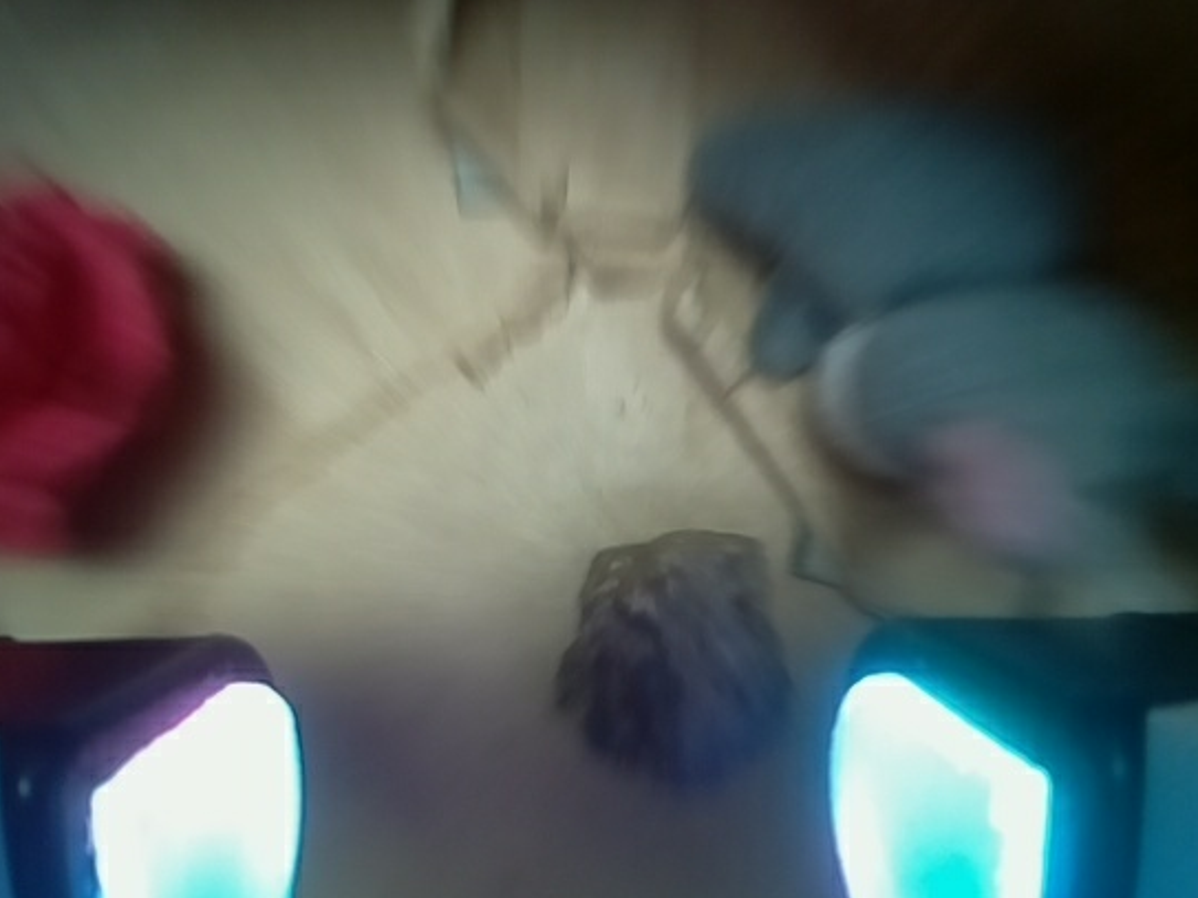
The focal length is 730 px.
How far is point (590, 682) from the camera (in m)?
0.104
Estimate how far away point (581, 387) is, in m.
0.109
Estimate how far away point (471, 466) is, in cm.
10.8
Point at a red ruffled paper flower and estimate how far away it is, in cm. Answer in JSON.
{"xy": [14, 409], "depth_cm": 8.4}
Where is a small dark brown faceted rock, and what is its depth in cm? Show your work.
Position in the image: (674, 656)
Edge pixels: (640, 543), (694, 787)
Size in the image = √((694 - 640)² + (787 - 543)²) = 250 px
Physical size ≈ 3.6 cm
Depth = focal length · physical size / size in the image = 730 · 3.6 / 250 = 10.5 cm
